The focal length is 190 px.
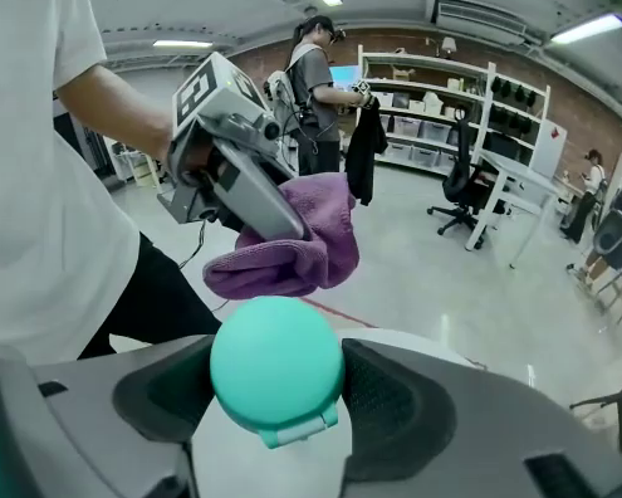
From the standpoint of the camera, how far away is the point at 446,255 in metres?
1.46

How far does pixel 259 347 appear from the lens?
7.2 centimetres

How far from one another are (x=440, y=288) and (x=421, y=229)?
70.9 cm

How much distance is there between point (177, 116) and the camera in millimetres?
118

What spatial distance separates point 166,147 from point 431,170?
11.816 feet

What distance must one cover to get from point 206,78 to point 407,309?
4.302ft

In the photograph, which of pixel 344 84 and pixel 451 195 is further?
pixel 344 84

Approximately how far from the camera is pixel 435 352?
0.29 meters

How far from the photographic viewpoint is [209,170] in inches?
5.33

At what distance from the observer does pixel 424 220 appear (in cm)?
184.3

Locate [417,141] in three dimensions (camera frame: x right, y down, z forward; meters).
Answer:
(1.799, -1.723, 2.750)

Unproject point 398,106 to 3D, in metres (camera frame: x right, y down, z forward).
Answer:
(1.475, -2.231, 2.541)

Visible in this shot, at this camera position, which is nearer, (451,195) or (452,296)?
(452,296)

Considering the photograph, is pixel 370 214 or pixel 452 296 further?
pixel 370 214

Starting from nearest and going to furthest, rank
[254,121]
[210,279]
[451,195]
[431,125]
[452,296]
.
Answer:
[210,279] < [254,121] < [452,296] < [451,195] < [431,125]

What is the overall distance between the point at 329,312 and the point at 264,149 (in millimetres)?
1079

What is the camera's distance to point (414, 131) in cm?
271.4

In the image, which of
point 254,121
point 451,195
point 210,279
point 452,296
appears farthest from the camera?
point 451,195

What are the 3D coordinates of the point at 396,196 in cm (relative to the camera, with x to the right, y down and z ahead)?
(104.9, -62.3, 223.4)

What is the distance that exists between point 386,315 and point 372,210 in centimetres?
120.3

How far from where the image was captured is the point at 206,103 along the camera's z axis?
105 millimetres

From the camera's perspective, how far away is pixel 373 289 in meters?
1.24

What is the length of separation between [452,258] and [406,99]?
2603mm
